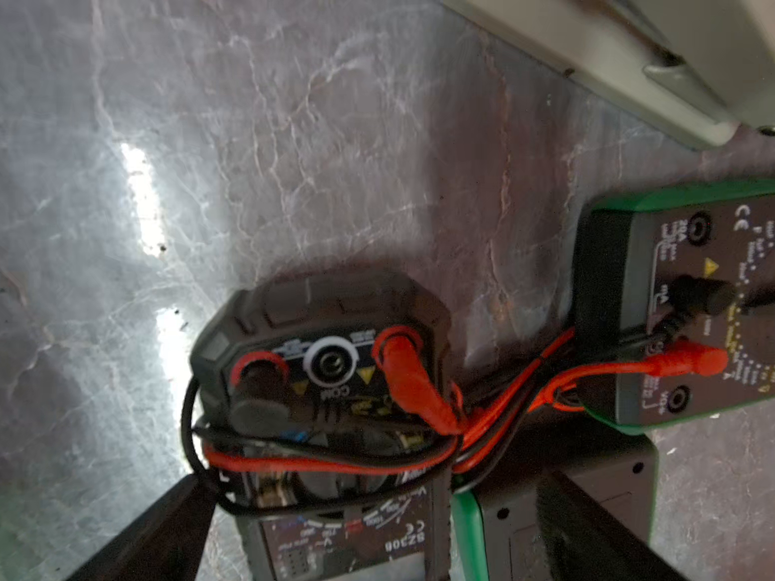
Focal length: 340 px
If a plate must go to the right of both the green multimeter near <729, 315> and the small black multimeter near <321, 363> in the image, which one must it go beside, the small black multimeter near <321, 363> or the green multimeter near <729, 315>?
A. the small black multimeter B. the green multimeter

B

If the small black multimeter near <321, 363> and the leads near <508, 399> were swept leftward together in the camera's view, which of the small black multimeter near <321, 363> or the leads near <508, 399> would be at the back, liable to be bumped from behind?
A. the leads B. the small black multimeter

A

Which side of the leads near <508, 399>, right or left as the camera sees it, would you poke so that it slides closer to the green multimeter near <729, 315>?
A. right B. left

B

